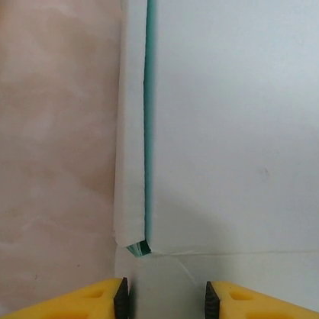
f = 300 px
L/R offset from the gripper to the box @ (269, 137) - Right 1.4 inches.
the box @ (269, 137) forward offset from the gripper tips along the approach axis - 1.2 inches.
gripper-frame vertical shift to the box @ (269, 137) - Up 1.6 inches.
